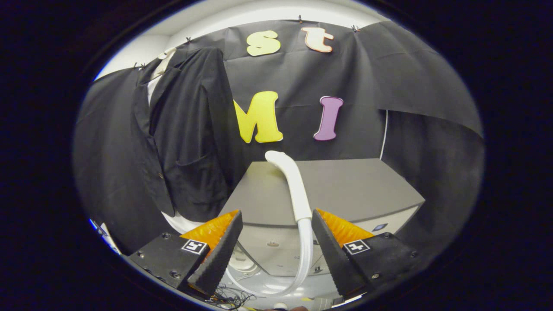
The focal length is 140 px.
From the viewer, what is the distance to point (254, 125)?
701 mm

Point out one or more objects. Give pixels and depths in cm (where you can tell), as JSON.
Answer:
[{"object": "pale hanger", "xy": [165, 60]}, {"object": "white steamer wand", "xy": [290, 176], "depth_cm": 33.4}, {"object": "dark suit jacket", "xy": [186, 142], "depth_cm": 29.3}, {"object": "grey cabinet", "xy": [358, 190], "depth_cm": 32.7}]

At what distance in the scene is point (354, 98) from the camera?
0.653 metres

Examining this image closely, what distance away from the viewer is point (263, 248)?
319 mm

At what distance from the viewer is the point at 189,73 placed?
239mm

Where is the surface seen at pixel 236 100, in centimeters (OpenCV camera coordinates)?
(-22.6, -36.3, 65.0)

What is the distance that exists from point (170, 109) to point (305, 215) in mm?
430

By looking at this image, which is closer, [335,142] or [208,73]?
[208,73]

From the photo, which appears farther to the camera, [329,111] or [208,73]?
[329,111]

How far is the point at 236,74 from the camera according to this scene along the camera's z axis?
0.592 metres

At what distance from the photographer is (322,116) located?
71.7 cm

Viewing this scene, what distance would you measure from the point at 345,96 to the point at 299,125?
0.345 metres

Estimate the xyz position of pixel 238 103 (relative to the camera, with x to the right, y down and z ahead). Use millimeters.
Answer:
(-216, -344, 657)

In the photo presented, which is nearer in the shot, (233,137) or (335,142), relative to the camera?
(233,137)

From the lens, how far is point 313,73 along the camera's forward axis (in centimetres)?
58.8

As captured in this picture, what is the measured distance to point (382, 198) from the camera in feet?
0.911

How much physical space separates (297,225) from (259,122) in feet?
1.969

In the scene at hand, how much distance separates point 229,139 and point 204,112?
10.4 centimetres
